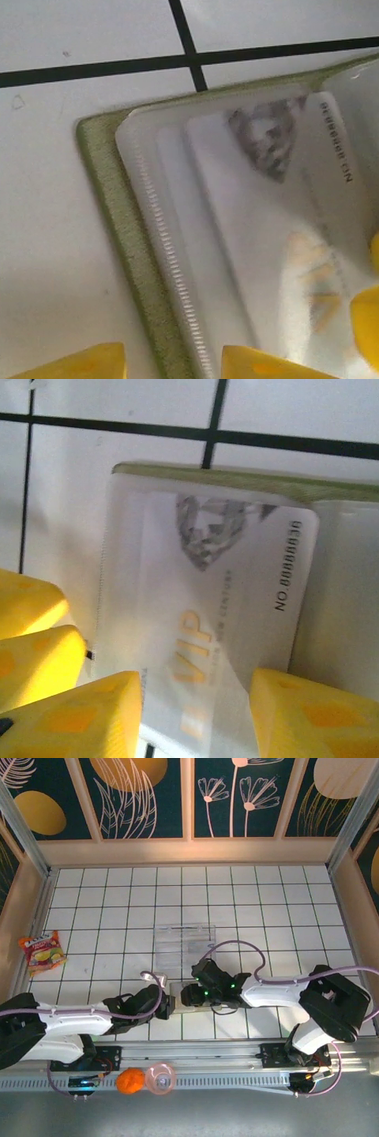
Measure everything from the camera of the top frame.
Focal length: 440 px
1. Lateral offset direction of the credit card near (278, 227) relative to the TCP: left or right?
right
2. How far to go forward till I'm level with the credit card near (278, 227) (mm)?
32 mm
